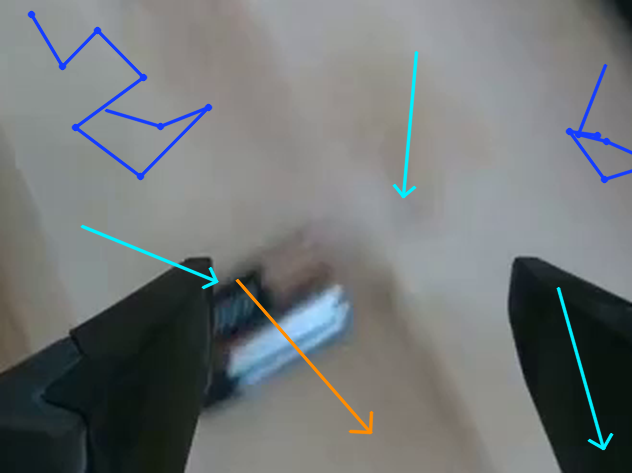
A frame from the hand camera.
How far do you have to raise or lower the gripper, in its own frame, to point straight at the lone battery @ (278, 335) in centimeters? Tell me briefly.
Looks like 4.2cm down.

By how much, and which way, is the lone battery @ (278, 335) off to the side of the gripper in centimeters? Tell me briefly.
Roughly 1.7cm left.

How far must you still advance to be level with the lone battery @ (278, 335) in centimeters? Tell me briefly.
Looks like 4.5cm.

